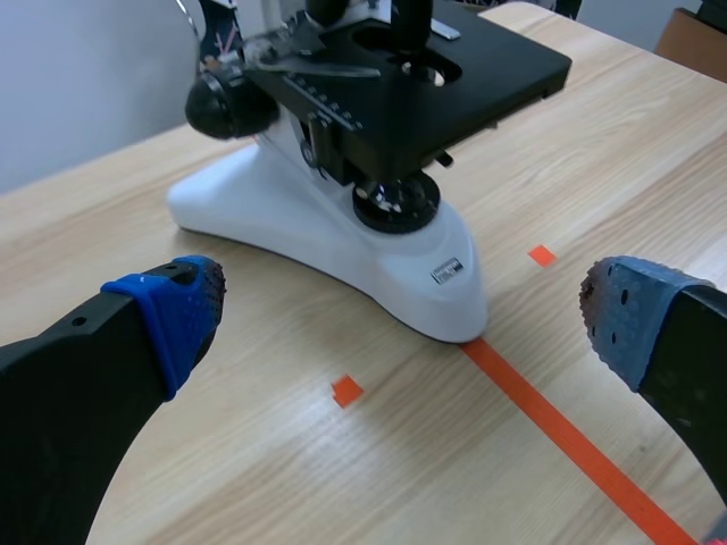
Looking through the camera, point (x=345, y=501) is about 11 inches away.
In camera coordinates, point (x=131, y=86) has a depth of 51 inches.
Measured in 3D, the distance from point (x=496, y=260) to point (x=333, y=372) is 7 inches.
